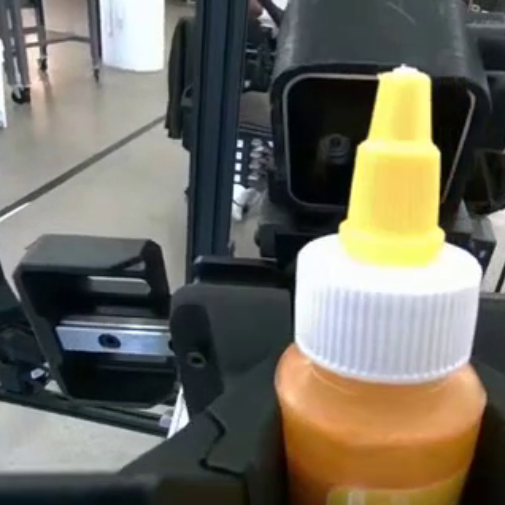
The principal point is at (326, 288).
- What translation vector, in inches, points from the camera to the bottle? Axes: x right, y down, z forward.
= (0.3, 0.6, 2.8)
